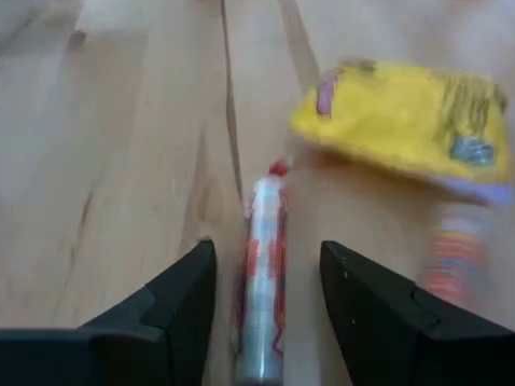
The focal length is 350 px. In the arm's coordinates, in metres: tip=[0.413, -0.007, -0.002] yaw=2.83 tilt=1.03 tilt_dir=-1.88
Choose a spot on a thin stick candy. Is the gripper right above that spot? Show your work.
Thin stick candy: pixel (260, 272)
Spot straight below the gripper: (270, 256)
Offset right in the image ≈ -0.003 m
Offset up in the image ≈ -0.009 m
Image right, in the arm's axes = (cos(yaw), sin(yaw)) = (cos(2.83), sin(2.83)) = (-0.952, 0.307)
Image up, in the arm's axes = (-sin(yaw), cos(yaw)) = (-0.307, -0.952)
Move = offset right * image right + offset up * image up = -0.003 * (-0.952, 0.307) + (-0.009) * (-0.307, -0.952) = (0.006, 0.008) m
Goal = tip + move = (0.413, -0.007) + (0.006, 0.008) = (0.419, 0.001) m
Distance to move = sqrt(0.006^2 + 0.008^2) = 0.010 m
Lined up (within 0.02 m)? 0.010 < 0.02, so yes
